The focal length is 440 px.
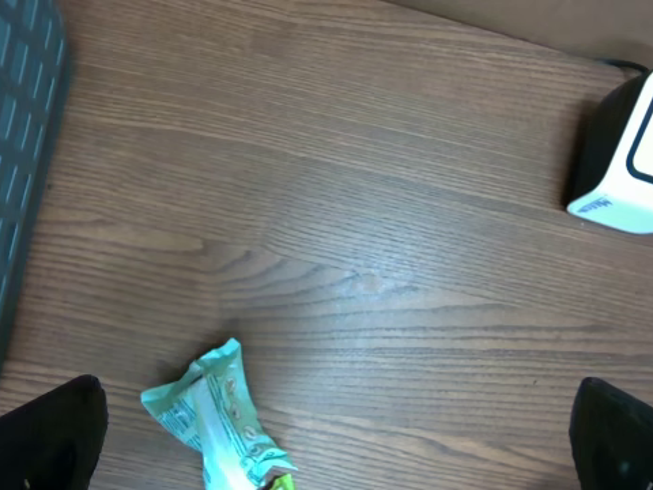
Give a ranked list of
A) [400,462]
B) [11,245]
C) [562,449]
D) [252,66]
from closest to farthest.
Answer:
[562,449] < [11,245] < [400,462] < [252,66]

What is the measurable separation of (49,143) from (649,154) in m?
0.482

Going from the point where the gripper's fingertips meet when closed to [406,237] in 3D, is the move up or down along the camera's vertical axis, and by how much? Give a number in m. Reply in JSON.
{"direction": "up", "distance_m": 0.041}

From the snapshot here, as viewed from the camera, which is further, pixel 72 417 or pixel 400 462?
pixel 400 462

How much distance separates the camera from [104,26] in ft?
1.250

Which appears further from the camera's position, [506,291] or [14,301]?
[506,291]

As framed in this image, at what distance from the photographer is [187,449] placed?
0.346 m

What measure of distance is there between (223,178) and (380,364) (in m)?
0.206

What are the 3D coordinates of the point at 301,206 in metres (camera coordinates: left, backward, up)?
(0.021, -0.382, 0.033)

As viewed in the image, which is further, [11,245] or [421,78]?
[421,78]

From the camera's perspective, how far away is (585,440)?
0.297ft

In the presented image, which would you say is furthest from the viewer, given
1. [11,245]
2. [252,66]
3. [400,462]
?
[252,66]

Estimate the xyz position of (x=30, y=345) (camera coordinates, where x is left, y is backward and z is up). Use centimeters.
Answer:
(23.2, -34.6, -7.8)

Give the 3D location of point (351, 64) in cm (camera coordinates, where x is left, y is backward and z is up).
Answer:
(-2.3, -40.2, 16.4)

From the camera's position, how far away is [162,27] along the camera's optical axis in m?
0.387

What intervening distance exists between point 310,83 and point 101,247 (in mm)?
226

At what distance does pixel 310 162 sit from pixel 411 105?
0.356 ft

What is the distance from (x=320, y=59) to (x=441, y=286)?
23.1 cm

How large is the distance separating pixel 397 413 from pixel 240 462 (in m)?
0.138

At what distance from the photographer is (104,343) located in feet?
1.157

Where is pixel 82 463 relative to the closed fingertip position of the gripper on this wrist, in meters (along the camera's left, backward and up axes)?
(0.034, 0.034, 0.004)

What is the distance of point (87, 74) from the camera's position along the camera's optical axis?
1.230 ft

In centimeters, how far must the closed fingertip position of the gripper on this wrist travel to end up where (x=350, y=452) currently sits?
30.3

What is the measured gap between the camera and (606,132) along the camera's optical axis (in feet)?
1.224

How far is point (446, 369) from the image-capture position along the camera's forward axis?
1.248 feet

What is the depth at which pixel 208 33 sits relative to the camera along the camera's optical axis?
39.0 cm

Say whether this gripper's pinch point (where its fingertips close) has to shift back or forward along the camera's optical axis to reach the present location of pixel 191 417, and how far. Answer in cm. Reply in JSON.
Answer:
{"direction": "forward", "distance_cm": 21.8}
